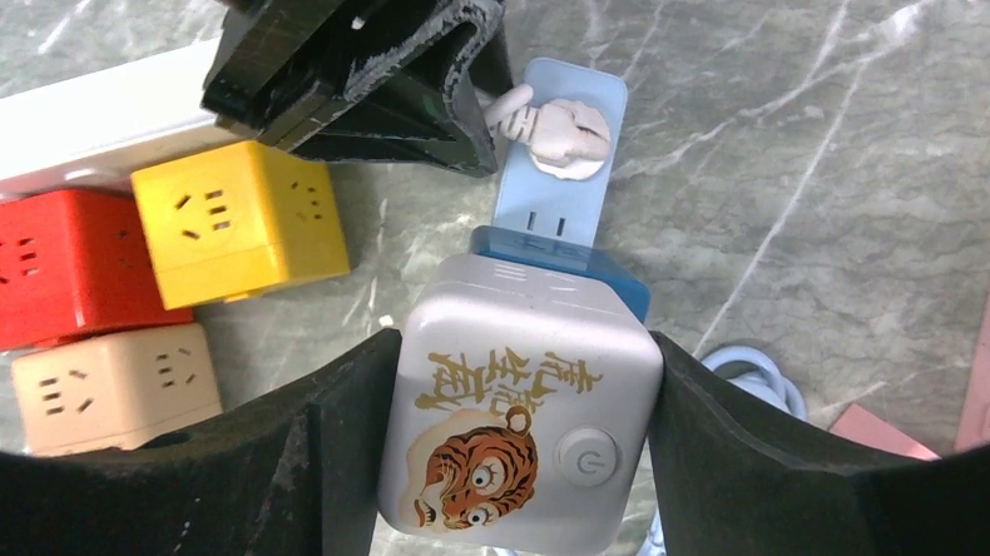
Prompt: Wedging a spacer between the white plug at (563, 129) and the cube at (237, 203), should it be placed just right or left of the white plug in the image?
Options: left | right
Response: left

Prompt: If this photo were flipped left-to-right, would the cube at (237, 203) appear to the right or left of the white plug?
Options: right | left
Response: right

